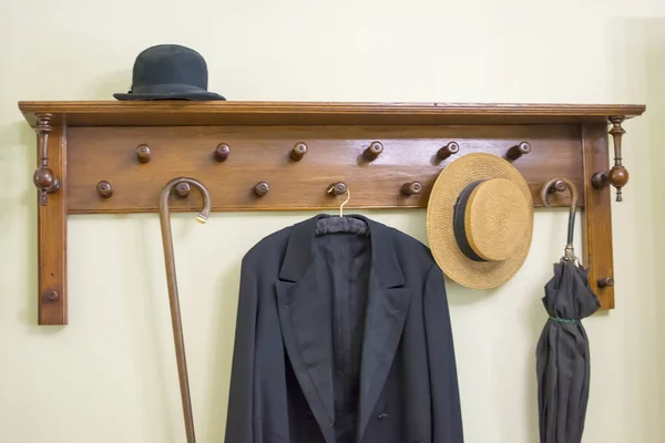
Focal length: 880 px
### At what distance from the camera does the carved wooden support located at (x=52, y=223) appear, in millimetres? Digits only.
2080

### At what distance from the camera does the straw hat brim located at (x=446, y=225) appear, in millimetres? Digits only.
2151

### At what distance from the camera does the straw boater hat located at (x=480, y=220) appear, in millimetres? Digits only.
2095

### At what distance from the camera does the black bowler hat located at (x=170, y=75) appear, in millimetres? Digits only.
1977

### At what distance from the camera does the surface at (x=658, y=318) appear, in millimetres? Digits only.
2300

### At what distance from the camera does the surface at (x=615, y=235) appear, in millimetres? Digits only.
2296

